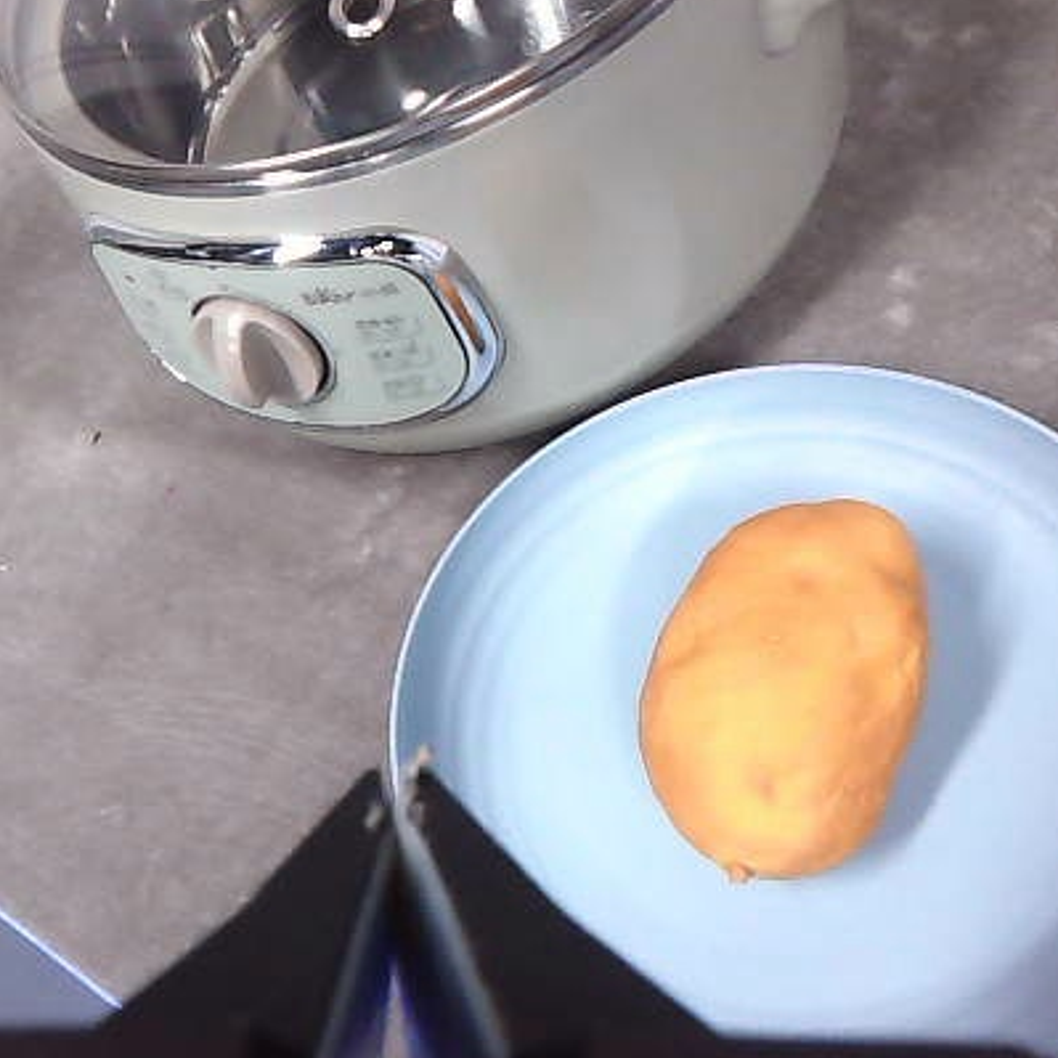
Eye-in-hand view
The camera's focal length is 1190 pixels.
Input: The light-blue plate at (1032, 884) is the target. Which way does the potato at (786, 677) have to move in the image to reach it, right or left?
Output: right
Input: which way does the potato at (786, 677) move in the image to get to the light-blue plate at (1032, 884), up or down?
Output: down
